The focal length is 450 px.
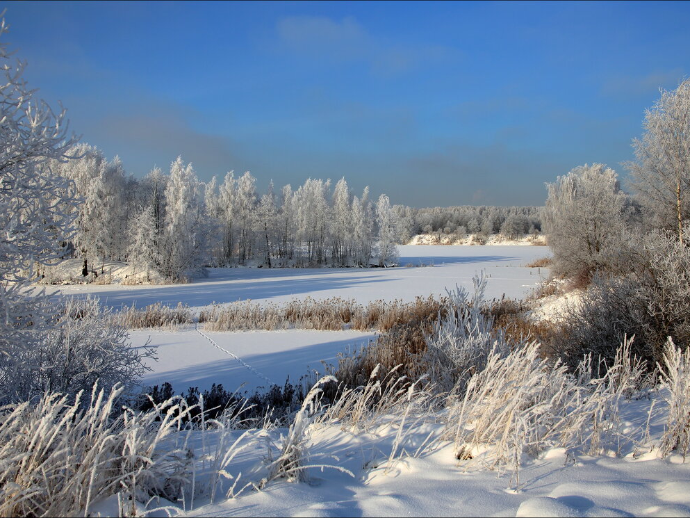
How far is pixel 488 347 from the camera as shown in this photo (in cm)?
571

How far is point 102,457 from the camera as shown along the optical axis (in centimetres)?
254

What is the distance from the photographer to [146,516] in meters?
2.18

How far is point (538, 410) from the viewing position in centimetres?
275

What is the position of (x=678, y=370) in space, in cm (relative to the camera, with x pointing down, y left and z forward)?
(90, -269, 357)

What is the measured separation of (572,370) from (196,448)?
5289 mm

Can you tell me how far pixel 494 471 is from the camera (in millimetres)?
2610

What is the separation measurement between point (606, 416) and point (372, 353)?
450 cm

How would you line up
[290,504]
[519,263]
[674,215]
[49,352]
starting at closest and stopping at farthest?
1. [290,504]
2. [49,352]
3. [674,215]
4. [519,263]

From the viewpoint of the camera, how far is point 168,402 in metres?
2.36

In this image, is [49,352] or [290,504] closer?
[290,504]

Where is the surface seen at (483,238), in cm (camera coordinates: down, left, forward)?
(-323, -2217, 7179)

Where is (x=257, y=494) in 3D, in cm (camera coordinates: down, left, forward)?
(123, 45, 237)

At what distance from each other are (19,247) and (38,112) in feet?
3.36

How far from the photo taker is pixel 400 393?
5.38 meters

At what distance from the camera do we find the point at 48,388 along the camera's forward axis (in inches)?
167

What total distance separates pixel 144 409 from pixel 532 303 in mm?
12859

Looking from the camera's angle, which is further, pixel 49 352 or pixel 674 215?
pixel 674 215

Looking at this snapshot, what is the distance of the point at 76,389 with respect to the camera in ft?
16.8

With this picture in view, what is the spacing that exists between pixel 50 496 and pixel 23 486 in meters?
0.15

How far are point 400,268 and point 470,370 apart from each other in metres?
29.0

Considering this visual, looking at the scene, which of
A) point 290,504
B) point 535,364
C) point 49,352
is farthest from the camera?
point 49,352

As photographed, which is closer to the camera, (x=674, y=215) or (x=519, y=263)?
(x=674, y=215)
